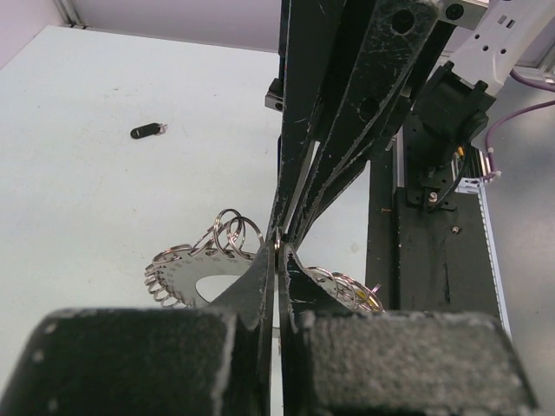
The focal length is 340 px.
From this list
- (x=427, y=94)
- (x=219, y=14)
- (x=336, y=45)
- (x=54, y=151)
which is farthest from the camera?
(x=219, y=14)

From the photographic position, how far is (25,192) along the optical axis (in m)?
0.487

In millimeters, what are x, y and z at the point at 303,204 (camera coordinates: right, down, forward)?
(10, -3, 157)

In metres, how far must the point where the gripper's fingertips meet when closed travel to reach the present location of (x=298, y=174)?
0.036

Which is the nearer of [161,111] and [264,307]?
[264,307]

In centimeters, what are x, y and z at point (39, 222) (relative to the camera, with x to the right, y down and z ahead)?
(-33.2, 1.6, 46.2)

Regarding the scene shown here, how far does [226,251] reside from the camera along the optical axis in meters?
0.171

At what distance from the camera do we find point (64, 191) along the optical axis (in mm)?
490

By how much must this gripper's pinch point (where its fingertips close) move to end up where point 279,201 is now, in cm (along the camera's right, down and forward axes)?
(0.1, -2.2, 1.1)

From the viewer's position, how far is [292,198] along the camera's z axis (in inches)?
6.21

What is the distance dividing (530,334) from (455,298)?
0.287 ft

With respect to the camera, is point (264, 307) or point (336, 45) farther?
point (336, 45)

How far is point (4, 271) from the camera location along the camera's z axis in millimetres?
422

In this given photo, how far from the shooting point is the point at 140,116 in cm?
57.8

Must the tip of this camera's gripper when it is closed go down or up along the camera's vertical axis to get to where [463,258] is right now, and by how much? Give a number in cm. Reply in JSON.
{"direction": "down", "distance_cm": 4.5}

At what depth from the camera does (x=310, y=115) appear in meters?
0.147

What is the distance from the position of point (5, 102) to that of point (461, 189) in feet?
2.540

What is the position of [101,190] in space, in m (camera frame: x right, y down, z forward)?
(-0.262, -0.030, 0.493)

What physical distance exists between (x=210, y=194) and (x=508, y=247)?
418 millimetres

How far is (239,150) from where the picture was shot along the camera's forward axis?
0.540 metres

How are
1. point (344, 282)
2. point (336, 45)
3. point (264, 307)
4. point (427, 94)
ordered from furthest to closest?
point (427, 94) → point (344, 282) → point (336, 45) → point (264, 307)

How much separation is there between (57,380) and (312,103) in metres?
0.134

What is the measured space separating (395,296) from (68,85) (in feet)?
2.177

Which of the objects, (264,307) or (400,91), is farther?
(400,91)

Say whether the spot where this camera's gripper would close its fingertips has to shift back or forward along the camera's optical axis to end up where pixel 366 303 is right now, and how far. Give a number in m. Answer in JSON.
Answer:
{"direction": "forward", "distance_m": 0.052}

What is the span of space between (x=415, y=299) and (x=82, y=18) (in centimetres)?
92.0

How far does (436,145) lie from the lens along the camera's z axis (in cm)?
47.8
